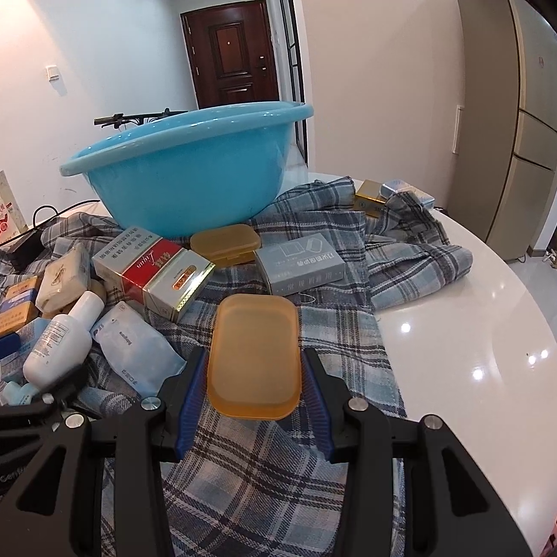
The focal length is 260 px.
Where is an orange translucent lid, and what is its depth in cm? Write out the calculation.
Position in the image: (255, 368)
Endpoints: (210, 354), (300, 359)
Size in the image = √((300 − 210)² + (359 − 354)²) = 90 px
Real size ≈ 3.8 cm
Distance = focal length × real size ÷ size in the image = 260 × 3.8 ÷ 90 = 11.0 cm
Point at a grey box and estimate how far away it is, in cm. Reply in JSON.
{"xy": [303, 264], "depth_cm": 19.8}
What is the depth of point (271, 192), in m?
0.267
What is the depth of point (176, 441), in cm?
6.3
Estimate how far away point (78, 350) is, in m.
0.155
